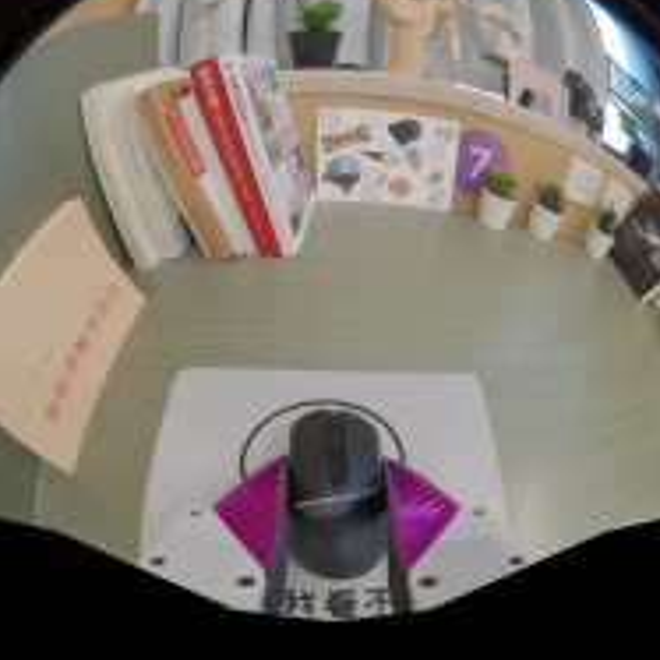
(1) Please tell me the depth of the surface at (390, 104) as seen from the camera. Use inches.
Solution: Around 13.2 inches
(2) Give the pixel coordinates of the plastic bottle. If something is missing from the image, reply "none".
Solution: none
(3) Hey, which is nearer the camera, the surface at (562, 270) or the surface at (82, 442)?
Solution: The surface at (82, 442)
